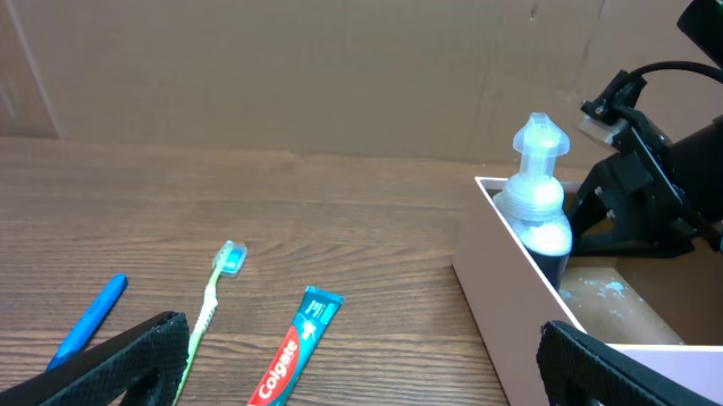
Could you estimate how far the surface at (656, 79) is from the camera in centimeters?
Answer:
Around 57.2 centimetres.
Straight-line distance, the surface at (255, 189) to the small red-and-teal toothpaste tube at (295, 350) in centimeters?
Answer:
Around 27.8 centimetres.
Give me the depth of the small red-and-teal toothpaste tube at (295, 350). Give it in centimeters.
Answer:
Around 26.1 centimetres.
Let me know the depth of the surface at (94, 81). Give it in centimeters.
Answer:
Around 54.2 centimetres.
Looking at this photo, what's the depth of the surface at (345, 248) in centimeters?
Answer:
Around 39.8 centimetres.
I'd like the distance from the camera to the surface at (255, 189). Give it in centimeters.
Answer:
Around 49.2 centimetres.
